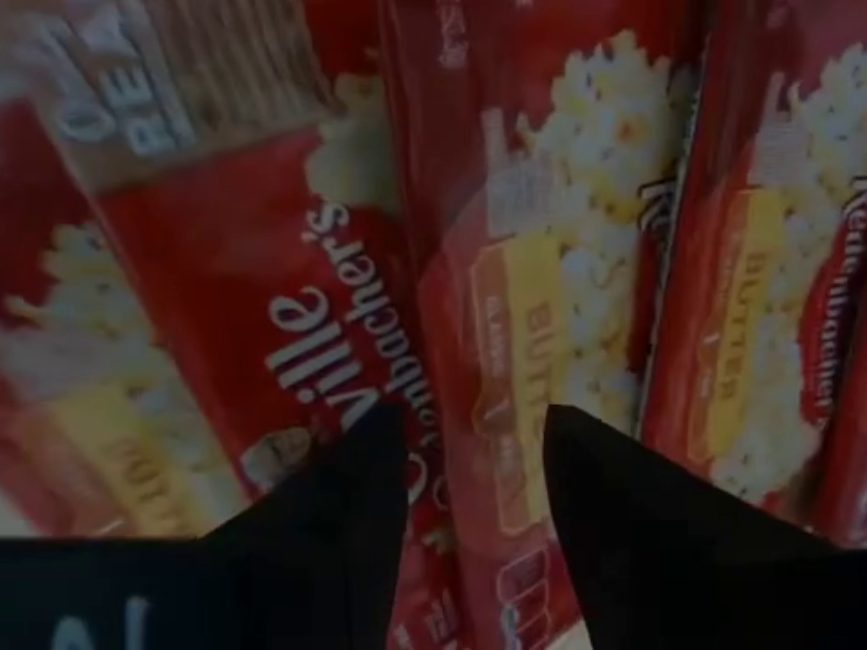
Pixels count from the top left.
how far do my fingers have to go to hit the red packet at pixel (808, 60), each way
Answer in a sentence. Using the gripper's own axes, the move from the fingertips to the red packet at pixel (808, 60) is 56 mm right, 66 mm up and 16 mm forward.
